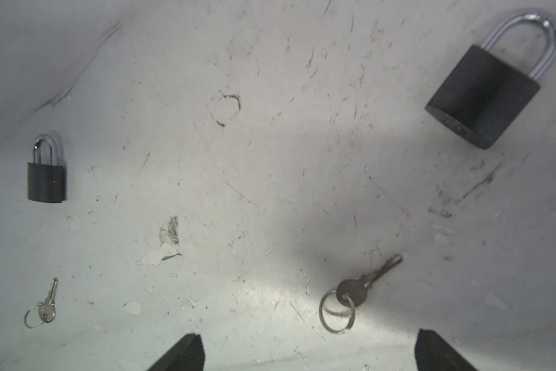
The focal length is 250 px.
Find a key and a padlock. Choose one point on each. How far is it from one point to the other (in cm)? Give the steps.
Key: at (351, 289), depth ≈ 13.4 cm
Padlock: at (485, 92), depth ≈ 10.2 cm
Difference across the image ≈ 10.0 cm
Depth difference = 13.4 − 10.2 = 3.2 cm
Straight-line distance = √(difference across the image² + depth difference²) = √(10.0² + 3.2²) = 10.5 cm
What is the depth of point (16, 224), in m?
0.23
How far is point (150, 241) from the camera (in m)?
0.18
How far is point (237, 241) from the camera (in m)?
0.15
